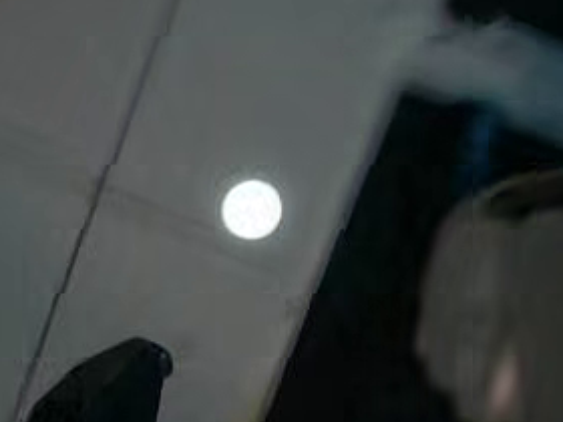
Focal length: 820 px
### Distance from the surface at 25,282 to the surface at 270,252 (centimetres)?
about 19.1 cm

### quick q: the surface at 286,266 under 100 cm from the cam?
yes

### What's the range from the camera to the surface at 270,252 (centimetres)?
about 60.8 cm

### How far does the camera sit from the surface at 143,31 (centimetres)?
about 61.5 cm

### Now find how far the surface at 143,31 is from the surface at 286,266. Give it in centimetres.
about 20.1 cm

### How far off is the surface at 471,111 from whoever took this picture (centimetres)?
about 57.7 cm

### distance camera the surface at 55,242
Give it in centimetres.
about 63.6 cm

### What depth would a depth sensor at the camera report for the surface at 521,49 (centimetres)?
about 56.8 cm

